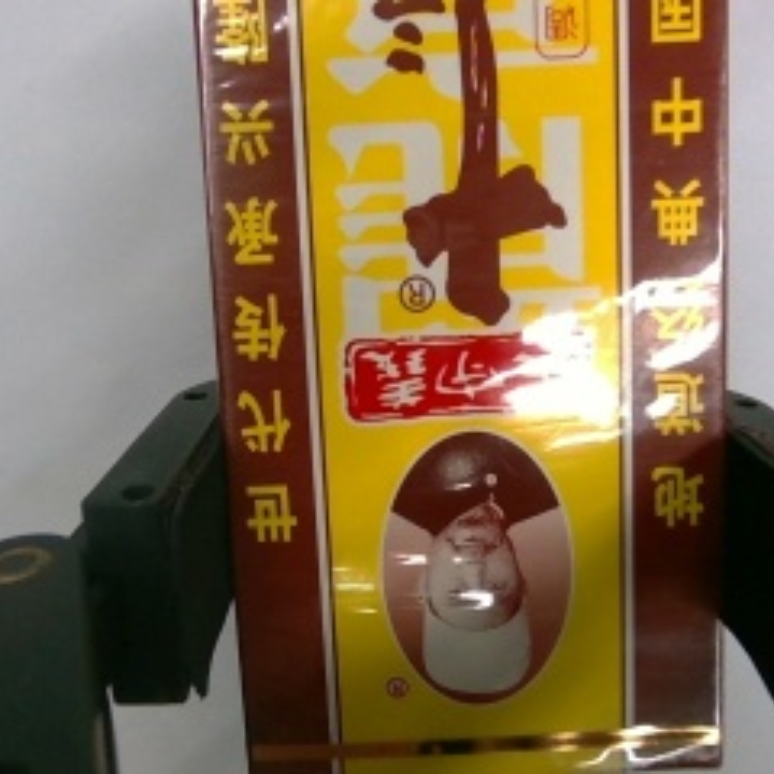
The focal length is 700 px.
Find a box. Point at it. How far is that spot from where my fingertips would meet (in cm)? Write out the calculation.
Where the fingertips would meet: at (453, 434), depth ~ 11.4 cm
Box: at (466, 149), depth ~ 7.2 cm
Forward = object depth - fingertip depth = 7.2 - 11.4 = -4.2 cm
Right of the fingertips ~ -0.2 cm
Down from the fingertips ~ -3.2 cm
Distance = sqrt(forward**2 + right**2 + down**2) = sqrt((-4.2)**2 + (-0.2)**2 + (-3.2)**2) = 5.3 cm
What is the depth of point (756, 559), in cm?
7.5
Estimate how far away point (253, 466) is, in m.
0.076
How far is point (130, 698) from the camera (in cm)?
6.7
